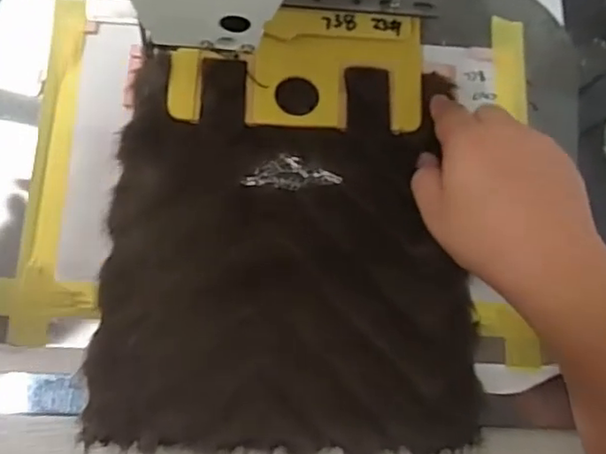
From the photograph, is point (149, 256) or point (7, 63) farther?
point (7, 63)

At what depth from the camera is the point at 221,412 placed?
1.235 feet

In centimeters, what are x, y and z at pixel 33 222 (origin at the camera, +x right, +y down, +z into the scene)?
(-18.4, -0.3, 40.4)

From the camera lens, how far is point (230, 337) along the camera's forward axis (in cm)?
38.4

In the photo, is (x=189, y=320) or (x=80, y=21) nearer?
(x=189, y=320)

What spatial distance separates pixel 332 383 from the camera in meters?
0.385

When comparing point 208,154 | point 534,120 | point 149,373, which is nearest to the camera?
point 149,373

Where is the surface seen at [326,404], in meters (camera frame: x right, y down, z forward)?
(0.015, 0.114, 0.383)

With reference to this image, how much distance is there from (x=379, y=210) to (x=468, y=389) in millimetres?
129

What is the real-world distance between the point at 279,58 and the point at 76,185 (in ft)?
0.558

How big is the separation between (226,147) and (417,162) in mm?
135

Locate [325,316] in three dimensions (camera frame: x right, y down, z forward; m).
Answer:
(0.014, 0.058, 0.389)

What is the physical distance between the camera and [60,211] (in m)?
0.407

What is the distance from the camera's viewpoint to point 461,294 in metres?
0.396

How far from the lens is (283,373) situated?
383 mm

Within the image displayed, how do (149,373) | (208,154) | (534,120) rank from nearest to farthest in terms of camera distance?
(149,373) < (208,154) < (534,120)

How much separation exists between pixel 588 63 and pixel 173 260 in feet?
1.179

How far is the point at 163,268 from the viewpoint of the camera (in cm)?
38.6

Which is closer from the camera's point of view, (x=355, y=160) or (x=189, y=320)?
(x=189, y=320)

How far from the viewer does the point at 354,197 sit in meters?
0.411

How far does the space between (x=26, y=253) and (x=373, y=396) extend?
24.8cm

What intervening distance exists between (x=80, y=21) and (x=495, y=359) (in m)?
0.387

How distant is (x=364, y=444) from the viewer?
1.259 ft
